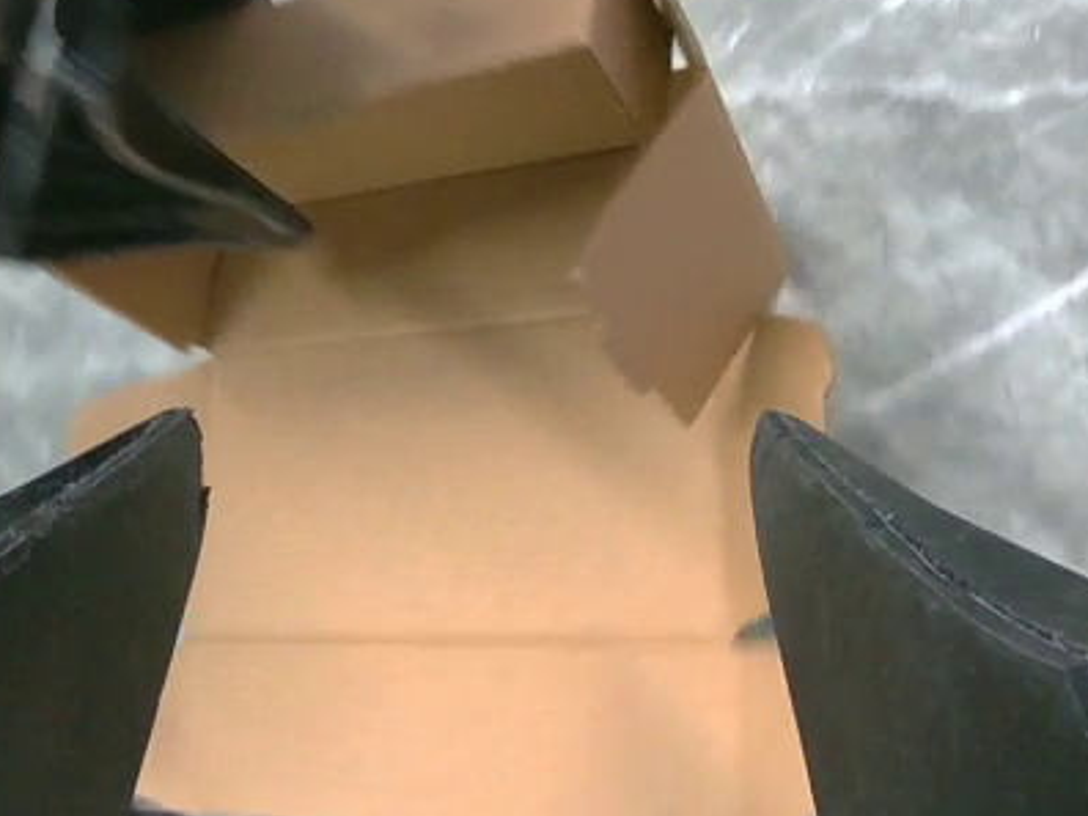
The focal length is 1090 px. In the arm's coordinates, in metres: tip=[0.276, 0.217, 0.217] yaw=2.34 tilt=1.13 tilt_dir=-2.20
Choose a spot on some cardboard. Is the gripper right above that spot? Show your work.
Cardboard: pixel (476, 405)
Where the gripper would land: (688, 493)
Gap right in the image ≈ -0.063 m
Gap up in the image ≈ 0.027 m
Image right, in the arm's axes = (cos(yaw), sin(yaw)) = (cos(2.34), sin(2.34)) = (-0.696, 0.718)
Image up, in the arm's axes = (-sin(yaw), cos(yaw)) = (-0.718, -0.696)
Move = gap right * image right + gap up * image up = -0.063 * (-0.696, 0.718) + 0.027 * (-0.718, -0.696) = (0.024, -0.064) m
Target = tip + move = (0.276, 0.217) + (0.024, -0.064) = (0.300, 0.153) m
Length of the move = sqrt(0.024^2 + (-0.064)^2) = 0.068 m
Lined up (within 0.02 m)? 0.068 >= 0.02, so no
